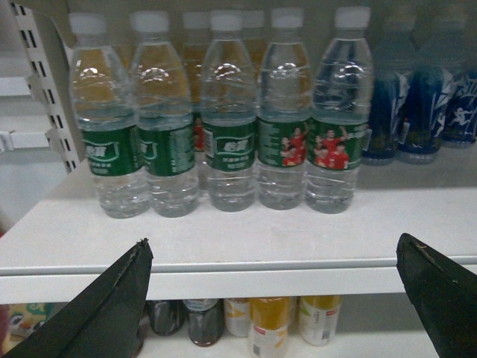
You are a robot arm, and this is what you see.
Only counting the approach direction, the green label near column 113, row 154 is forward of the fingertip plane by 22.9 cm.
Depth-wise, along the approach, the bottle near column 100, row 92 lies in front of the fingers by 23.7 cm.
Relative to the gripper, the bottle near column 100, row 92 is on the left.
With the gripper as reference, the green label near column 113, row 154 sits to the left.
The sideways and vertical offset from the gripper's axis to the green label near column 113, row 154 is 15.2 cm left and 6.8 cm down.
